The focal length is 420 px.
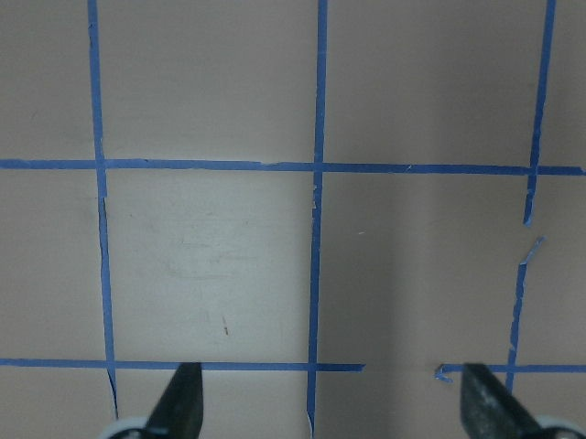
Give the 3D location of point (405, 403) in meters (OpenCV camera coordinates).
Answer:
(0.133, 0.228, 0.521)

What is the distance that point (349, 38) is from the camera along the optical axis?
1.476 feet

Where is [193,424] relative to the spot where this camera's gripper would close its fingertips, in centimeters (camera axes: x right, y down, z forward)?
(-4.5, 0.7, -2.7)

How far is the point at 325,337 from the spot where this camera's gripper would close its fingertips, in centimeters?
35.6

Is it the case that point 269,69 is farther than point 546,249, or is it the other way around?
point 546,249

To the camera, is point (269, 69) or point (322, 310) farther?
point (322, 310)

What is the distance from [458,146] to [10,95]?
1.613 feet

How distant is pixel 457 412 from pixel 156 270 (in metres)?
0.406

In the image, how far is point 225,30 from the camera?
17.60 inches

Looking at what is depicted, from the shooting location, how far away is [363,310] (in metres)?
0.500

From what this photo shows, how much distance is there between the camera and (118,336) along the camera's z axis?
50.2cm

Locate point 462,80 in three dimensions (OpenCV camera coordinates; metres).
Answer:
(0.179, -0.151, 0.458)

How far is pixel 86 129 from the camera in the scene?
462mm

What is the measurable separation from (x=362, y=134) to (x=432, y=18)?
0.141 metres

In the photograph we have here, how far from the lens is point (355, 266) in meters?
0.492

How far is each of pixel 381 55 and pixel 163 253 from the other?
0.327 meters

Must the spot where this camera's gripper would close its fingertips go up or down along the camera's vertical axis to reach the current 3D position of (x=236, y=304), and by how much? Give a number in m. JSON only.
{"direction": "down", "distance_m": 0.042}

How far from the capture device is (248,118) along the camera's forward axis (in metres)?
0.462

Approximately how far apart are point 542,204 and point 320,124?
0.270m

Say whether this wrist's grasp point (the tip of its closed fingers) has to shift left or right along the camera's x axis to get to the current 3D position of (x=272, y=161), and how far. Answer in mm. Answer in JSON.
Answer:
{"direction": "left", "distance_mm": 39}

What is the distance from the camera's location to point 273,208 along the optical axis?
1.572 ft

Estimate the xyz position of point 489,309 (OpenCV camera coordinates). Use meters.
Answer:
(0.228, 0.108, 0.502)

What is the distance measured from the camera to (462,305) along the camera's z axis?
19.72 inches

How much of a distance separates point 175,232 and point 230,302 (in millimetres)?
103
